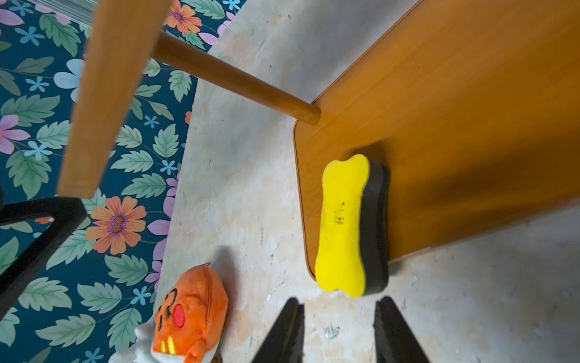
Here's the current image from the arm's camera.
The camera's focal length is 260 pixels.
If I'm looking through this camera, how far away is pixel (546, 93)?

I'd say 9.1 centimeters.

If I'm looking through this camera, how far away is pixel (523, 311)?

I'd say 9.5 centimeters.

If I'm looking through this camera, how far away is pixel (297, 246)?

I'd say 22.4 centimeters.

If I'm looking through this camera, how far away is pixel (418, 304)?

I'd say 13.0 centimeters.

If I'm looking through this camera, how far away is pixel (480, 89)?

I'd say 11.2 centimeters.

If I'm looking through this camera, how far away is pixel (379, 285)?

I'd say 12.9 centimeters.

